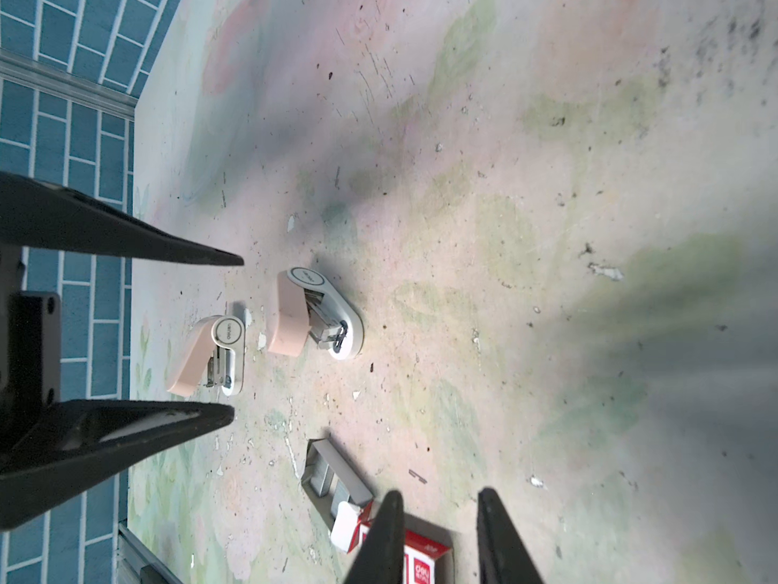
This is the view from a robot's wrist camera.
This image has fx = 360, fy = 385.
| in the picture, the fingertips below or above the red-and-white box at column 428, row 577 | above |
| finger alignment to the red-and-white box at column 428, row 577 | 0.002 m to the left, 0.079 m down |
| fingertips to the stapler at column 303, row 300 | 0.139 m |
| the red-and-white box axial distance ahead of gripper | 0.026 m |
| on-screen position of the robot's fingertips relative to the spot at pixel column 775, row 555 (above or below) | above |
